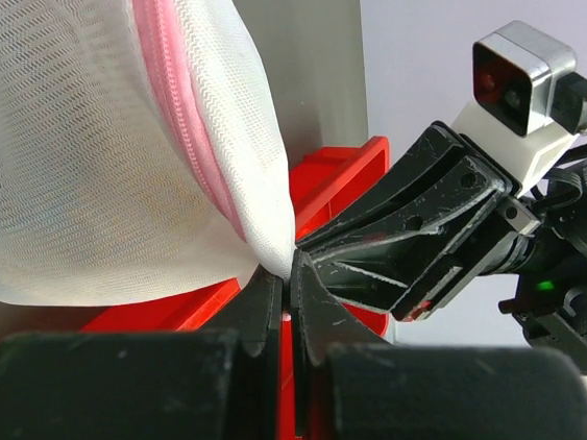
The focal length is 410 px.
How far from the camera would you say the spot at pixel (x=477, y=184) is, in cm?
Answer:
approx. 19.7 cm
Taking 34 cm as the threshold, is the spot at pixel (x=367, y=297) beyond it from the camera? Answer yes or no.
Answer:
no
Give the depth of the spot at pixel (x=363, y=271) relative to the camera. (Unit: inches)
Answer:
approx. 8.8 in
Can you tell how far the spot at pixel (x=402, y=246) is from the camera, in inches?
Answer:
approx. 9.0 in
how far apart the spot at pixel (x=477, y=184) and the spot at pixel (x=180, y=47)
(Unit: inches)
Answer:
approx. 6.1 in
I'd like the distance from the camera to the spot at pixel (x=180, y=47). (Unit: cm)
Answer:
approx. 9.7 cm
